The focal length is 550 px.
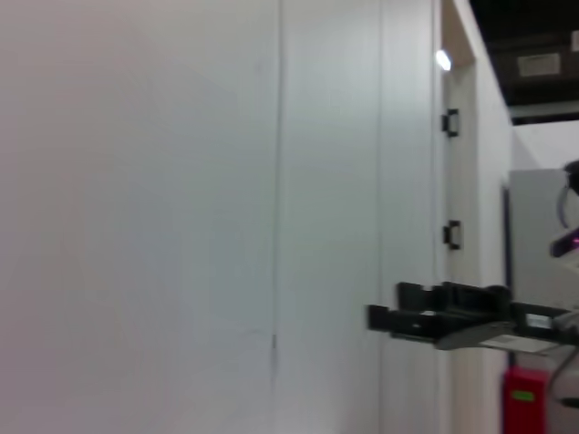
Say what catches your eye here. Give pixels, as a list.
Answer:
- black bracket [445, 317]

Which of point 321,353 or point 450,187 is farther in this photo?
point 450,187

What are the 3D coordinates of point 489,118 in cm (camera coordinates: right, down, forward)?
(58.2, -28.9, 164.2)

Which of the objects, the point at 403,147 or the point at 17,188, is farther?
the point at 403,147

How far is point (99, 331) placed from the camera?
1.293ft

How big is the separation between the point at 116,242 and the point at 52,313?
6.7 centimetres

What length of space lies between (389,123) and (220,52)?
0.51 m

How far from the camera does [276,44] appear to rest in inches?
23.95

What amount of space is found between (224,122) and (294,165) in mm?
145

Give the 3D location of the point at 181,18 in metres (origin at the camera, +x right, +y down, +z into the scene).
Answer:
(-0.090, -0.165, 0.465)

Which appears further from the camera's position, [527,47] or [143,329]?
[527,47]

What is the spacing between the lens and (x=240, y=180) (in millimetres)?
543

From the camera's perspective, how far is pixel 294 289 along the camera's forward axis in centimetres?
64.4

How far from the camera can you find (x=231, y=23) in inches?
20.89

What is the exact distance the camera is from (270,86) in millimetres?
596

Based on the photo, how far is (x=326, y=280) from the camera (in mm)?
722

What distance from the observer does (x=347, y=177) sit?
0.79 m

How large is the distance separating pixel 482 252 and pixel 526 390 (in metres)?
0.61
